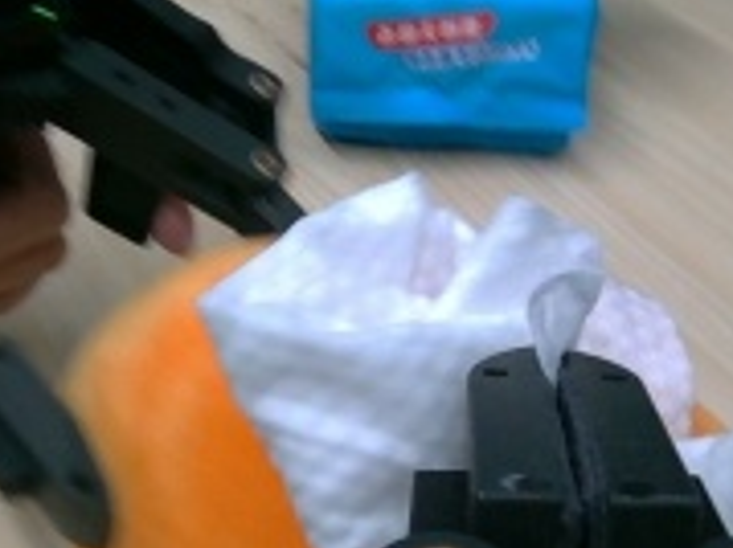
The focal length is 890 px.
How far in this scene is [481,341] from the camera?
0.10 meters

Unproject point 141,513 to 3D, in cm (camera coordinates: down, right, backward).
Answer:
(3.8, -3.5, -14.2)

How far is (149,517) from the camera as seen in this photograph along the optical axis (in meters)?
0.14

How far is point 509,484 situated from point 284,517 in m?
0.05

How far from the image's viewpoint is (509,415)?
0.09 metres

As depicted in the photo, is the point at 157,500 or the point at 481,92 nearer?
the point at 157,500

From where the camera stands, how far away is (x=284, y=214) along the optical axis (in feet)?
0.62

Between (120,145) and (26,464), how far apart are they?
74 mm

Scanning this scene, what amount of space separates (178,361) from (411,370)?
6.4 cm

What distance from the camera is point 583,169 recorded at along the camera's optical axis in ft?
1.23

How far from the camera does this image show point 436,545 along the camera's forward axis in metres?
0.07

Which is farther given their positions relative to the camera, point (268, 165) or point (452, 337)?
point (268, 165)

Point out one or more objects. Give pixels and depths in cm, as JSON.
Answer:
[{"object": "white wipe", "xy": [411, 345], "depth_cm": 10.0}]

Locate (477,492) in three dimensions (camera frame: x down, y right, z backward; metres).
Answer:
(0.018, 0.009, -0.072)

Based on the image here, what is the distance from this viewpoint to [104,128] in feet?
0.64

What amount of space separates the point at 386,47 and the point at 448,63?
0.02 metres

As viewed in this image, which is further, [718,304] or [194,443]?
[718,304]

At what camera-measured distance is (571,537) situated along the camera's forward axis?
7.2 centimetres
